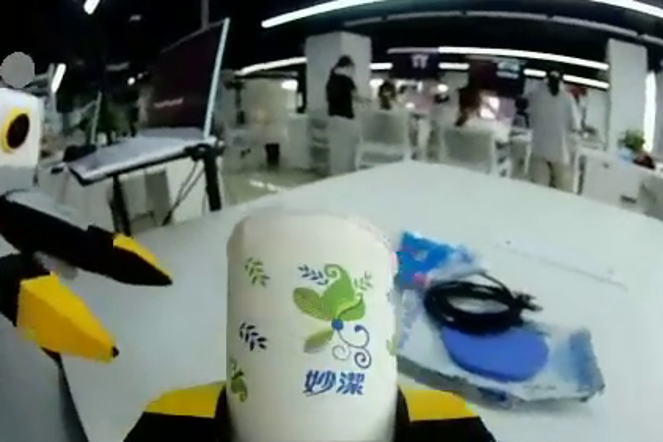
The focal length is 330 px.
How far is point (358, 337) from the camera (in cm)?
8.9
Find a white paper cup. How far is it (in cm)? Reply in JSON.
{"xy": [311, 324], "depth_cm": 8.8}
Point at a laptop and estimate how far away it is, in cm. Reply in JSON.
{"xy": [179, 104], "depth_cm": 65.2}
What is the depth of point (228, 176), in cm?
413.2
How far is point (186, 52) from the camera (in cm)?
63.9
